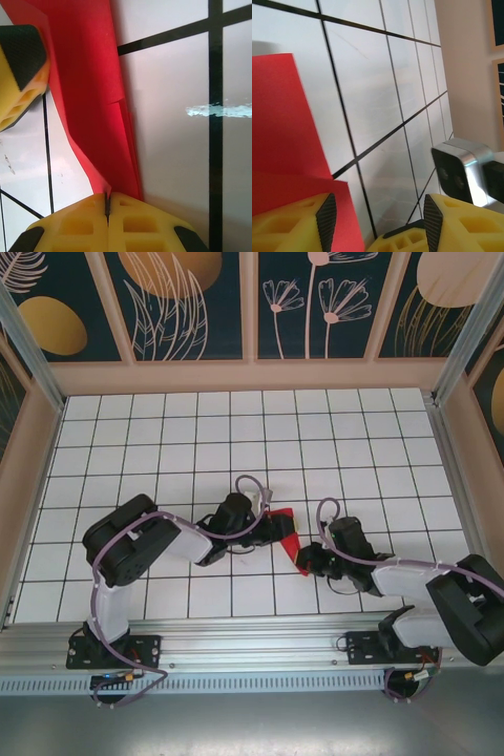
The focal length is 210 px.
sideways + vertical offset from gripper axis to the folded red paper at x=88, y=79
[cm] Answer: left: 0.9 centimetres, then up: 5.1 centimetres
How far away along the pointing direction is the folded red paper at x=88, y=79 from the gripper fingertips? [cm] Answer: approx. 2.3 centimetres
